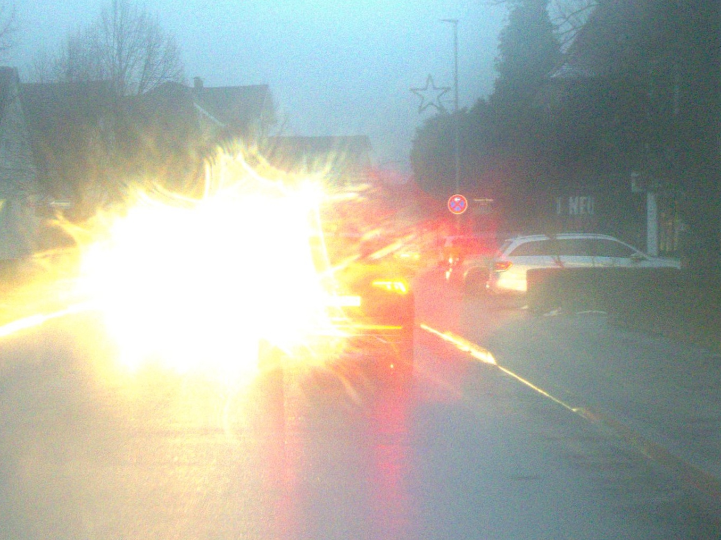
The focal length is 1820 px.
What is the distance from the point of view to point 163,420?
15.6 m

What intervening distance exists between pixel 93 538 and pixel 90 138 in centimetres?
5936

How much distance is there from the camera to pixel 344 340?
2000 centimetres

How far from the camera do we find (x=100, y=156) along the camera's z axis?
221 ft

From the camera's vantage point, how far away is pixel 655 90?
81.1ft

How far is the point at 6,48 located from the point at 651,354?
1462 cm

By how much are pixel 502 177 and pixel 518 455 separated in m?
43.7

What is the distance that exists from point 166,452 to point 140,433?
3.39 feet

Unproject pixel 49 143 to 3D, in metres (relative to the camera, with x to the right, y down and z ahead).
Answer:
(-11.58, -4.67, 67.81)

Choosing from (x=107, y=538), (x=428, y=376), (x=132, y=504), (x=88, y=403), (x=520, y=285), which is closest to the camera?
(x=107, y=538)

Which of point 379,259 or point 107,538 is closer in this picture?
point 107,538

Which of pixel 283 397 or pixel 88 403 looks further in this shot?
pixel 283 397

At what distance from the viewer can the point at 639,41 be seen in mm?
23531

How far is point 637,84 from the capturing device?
2453 centimetres

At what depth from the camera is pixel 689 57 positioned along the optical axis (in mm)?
23031

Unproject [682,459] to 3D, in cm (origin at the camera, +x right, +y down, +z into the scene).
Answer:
(215, 126, 1221)

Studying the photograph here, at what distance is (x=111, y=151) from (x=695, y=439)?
2212 inches

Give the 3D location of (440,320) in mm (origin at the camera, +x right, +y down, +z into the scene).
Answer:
(881, 553, 20023)

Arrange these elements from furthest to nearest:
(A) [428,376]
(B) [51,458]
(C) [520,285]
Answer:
(C) [520,285] > (A) [428,376] > (B) [51,458]

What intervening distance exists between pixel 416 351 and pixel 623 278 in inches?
577

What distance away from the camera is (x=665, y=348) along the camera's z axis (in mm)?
24881

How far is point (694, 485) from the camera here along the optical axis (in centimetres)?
1192

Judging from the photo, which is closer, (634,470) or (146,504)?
(146,504)
